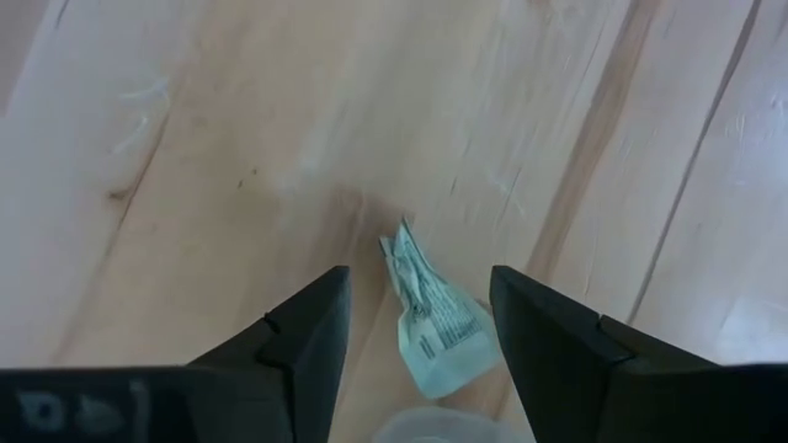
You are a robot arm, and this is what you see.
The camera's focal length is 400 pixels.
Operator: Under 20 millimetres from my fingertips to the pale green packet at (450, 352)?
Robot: no
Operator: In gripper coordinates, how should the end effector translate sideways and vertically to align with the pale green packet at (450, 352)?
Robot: 10 millimetres right, 35 millimetres down
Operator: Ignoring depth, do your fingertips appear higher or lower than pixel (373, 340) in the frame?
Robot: higher
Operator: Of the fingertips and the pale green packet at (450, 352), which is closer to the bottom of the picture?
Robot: the pale green packet at (450, 352)
